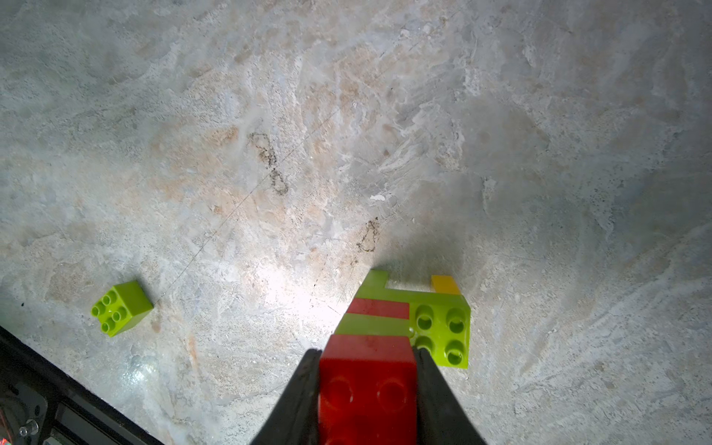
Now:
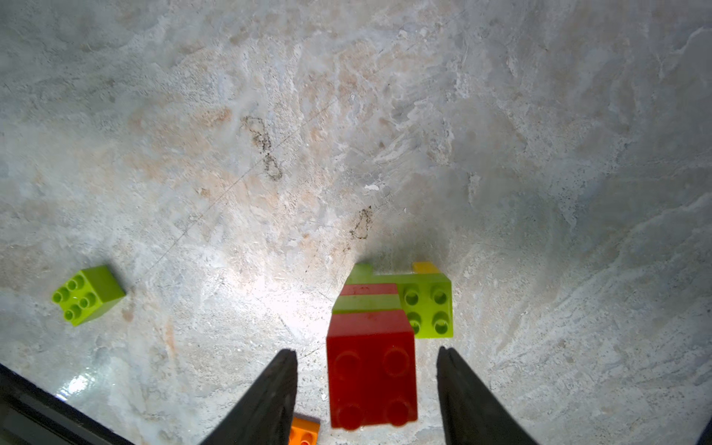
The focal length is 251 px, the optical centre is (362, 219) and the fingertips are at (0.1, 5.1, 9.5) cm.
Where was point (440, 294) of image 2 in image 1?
[456, 322]
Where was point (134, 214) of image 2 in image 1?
[157, 233]
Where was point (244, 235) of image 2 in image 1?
[254, 250]
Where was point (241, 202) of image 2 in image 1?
[251, 218]
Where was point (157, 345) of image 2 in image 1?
[181, 354]
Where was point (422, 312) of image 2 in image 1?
[435, 338]
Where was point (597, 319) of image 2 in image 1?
[643, 339]
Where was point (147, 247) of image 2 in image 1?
[170, 262]
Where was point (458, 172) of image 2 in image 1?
[470, 177]
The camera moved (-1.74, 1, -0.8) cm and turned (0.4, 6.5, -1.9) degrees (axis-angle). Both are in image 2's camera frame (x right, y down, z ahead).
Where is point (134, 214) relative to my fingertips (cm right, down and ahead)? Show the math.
Same point in image 1: (157, 233)
Lens distortion: small
Without the rotation = (157, 233) rotated by (-0.4, -6.5, 1.9) degrees = (104, 228)
Shift in x = 104 − 134 = -30 px
Pixels from centre = 104 − 362 = -258 px
Depth = (focal length × move right − pixels from centre × move ahead) ÷ shift = (251 × (-1.74) − (-258) × (-0.8)) ÷ (-30) = (-436.74 − 206.4) ÷ (-30) = -643.14 ÷ (-30) = 21.4 cm
Right of the camera ≈ -19.6 cm
Down from the camera ≈ -0.4 cm
From the fingertips = (right, down, depth) − fingertips = (-19.6, -0.4, 21.4) − (0.1, 5.1, 9.5) = (-19.7, -5.5, 11.9) cm
Would closing now pinch that exact spot? no
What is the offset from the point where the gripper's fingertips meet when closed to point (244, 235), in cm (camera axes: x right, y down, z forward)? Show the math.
Same point in image 1: (254, 250)
Lens distortion: small
Without the rotation = (254, 250) rotated by (-0.4, -6.5, 1.9) degrees = (217, 249)
Shift in x = 217 − 244 = -27 px
Pixels from centre = 217 − 362 = -145 px
Depth = (focal length × move right − pixels from centre × move ahead) ÷ shift = (251 × (-1.74) − (-145) × (-0.8)) ÷ (-27) = (-436.74 − 116) ÷ (-27) = -552.74 ÷ (-27) = 20.5 cm
Right of the camera ≈ -9.8 cm
Down from the camera ≈ 1.2 cm
From the fingertips = (right, down, depth) − fingertips = (-9.8, 1.2, 20.5) − (0.1, 5.1, 9.5) = (-9.9, -3.9, 11.0) cm
Would closing now pinch that exact spot? no
